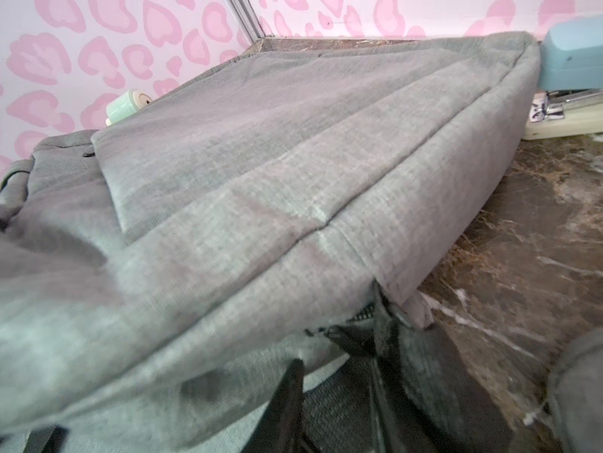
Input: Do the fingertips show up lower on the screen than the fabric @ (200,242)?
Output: yes
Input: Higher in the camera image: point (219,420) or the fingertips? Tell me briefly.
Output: The fingertips are higher in the camera image.
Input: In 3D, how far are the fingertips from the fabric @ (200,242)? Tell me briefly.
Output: roughly 65 mm
